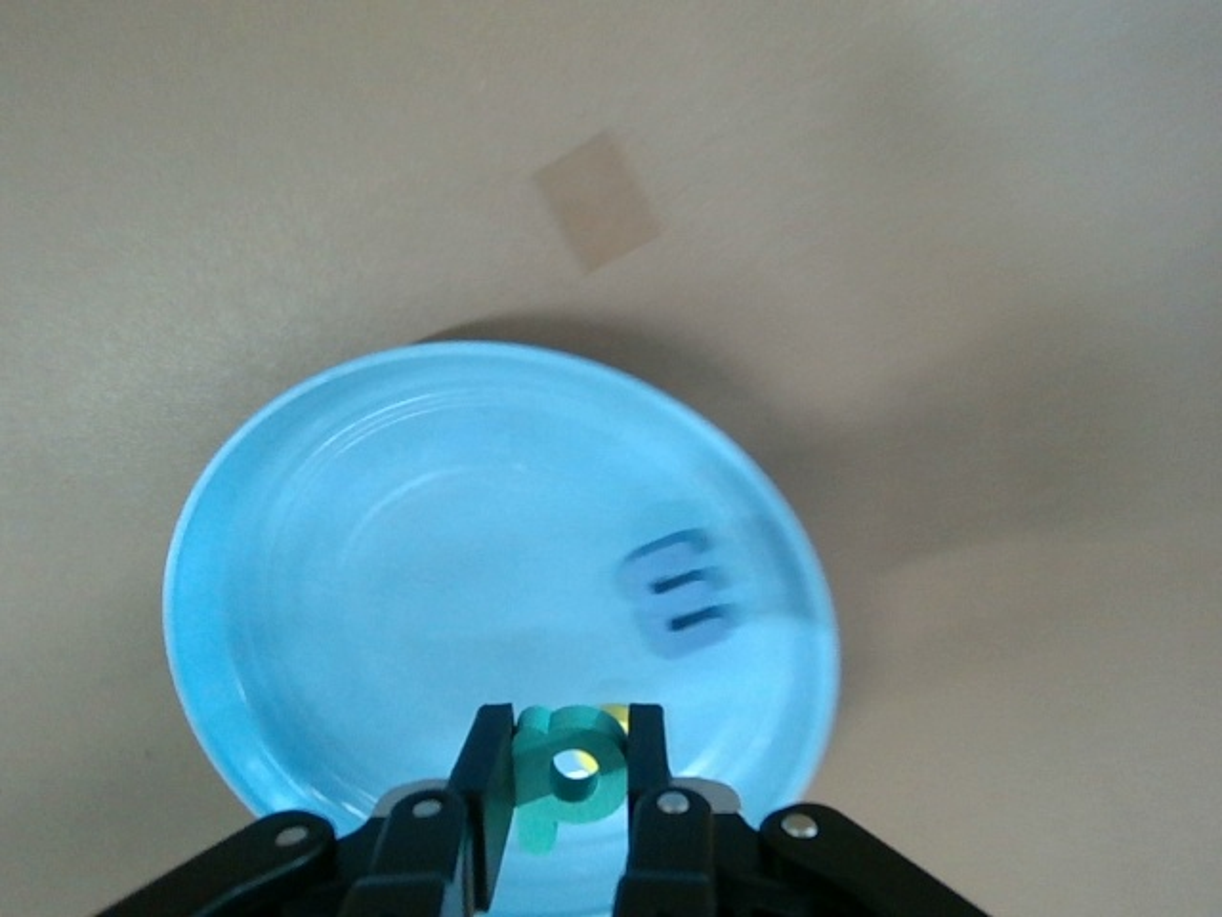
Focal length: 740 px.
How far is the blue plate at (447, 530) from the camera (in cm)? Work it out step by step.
Real size ≈ 18.7 cm
Edge pixels: (166, 594), (820, 573)
Apparent size = √((820 − 166)² + (594 − 573)²) = 654 px
Distance from the camera = focal length × real size ÷ apparent size = 740 × 18.7 ÷ 654 = 21.2 cm
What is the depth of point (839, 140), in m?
0.188
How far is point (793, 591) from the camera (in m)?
0.211
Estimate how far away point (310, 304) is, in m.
0.211
